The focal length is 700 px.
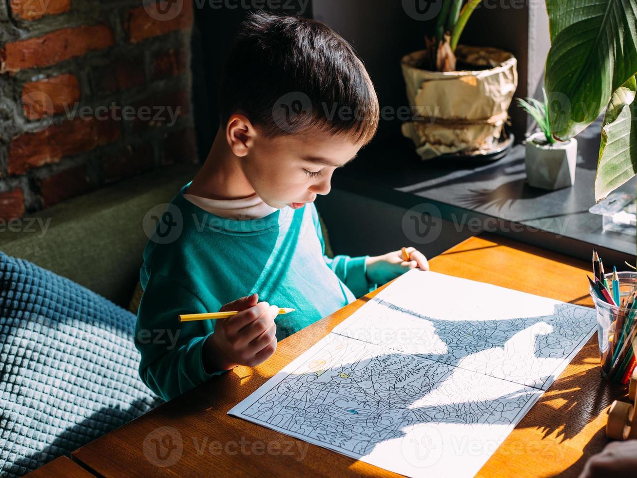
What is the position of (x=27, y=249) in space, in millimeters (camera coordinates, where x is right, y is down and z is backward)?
(-543, 20, -1317)

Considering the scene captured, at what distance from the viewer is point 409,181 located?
4.75ft

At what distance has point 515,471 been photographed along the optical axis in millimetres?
664

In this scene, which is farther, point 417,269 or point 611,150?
point 417,269

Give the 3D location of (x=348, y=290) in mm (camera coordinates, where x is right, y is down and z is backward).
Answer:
(49, 85, -1157)

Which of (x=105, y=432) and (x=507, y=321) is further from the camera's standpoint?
(x=105, y=432)

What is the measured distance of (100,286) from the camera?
4.75 ft

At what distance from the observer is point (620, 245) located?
108 centimetres

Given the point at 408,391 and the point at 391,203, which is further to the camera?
the point at 391,203

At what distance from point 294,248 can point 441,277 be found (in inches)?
8.9

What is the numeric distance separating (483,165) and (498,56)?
235 mm

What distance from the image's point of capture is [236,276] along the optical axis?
3.23ft

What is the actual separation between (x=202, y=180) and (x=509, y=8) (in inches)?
34.6

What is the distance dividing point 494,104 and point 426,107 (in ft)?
0.46

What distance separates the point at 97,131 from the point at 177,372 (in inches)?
32.4

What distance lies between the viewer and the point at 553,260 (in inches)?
43.8

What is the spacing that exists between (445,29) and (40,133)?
864 mm

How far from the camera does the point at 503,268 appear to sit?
3.56ft

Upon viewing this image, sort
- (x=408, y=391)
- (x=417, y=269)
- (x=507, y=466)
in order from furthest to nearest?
(x=417, y=269)
(x=408, y=391)
(x=507, y=466)

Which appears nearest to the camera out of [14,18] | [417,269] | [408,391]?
[408,391]

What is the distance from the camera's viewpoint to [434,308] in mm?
971

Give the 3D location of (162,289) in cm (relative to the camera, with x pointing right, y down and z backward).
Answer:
(-20, 7, -91)

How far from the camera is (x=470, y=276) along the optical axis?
1061 mm
